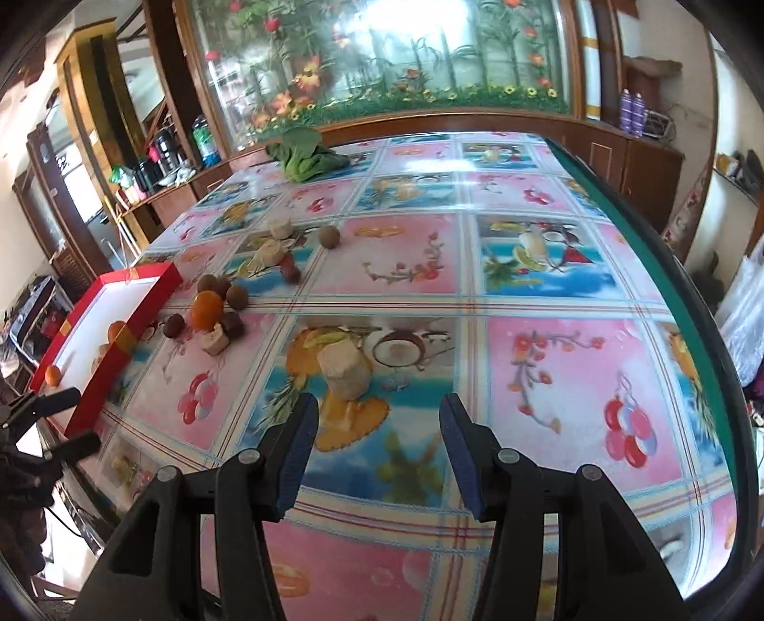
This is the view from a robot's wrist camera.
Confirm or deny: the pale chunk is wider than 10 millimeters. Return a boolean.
true
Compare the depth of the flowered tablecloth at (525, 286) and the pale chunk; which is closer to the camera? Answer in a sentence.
That would be the pale chunk.
